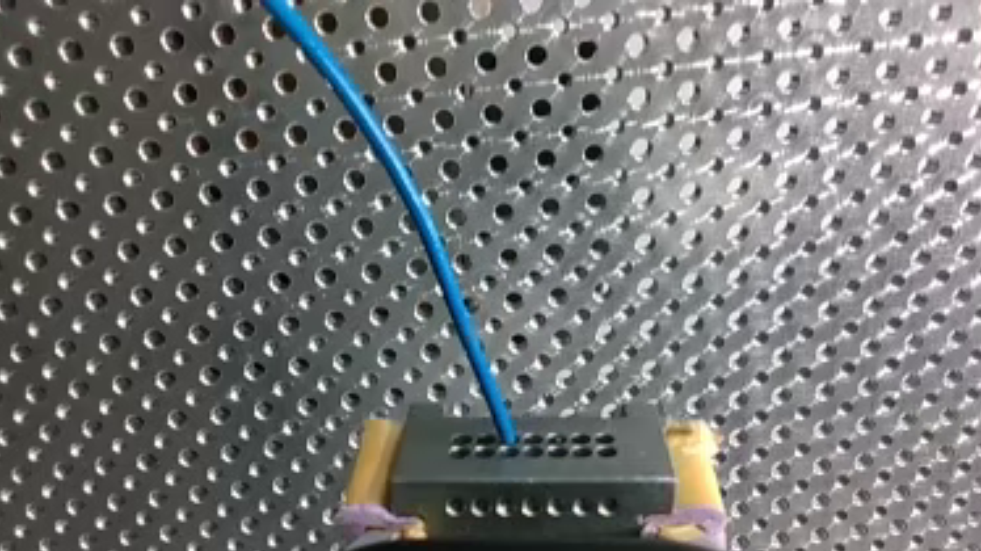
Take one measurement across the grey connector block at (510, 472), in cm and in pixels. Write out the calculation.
True span ≈ 4.1 cm
Opposite edges: (389, 472), (672, 472)
Span in pixels = 672 − 389 = 283 px
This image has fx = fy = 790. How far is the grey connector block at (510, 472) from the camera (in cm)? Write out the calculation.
Depth = focal length × true span / span in pixels = 790 × 4.1 / 283 = 11.4 cm
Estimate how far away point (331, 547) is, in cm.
39.4
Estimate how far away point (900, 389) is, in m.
0.37
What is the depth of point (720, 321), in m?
0.35
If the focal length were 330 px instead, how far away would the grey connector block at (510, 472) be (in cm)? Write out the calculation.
Depth = focal length × true span / span in pixels = 330 × 4.1 / 283 = 4.8 cm
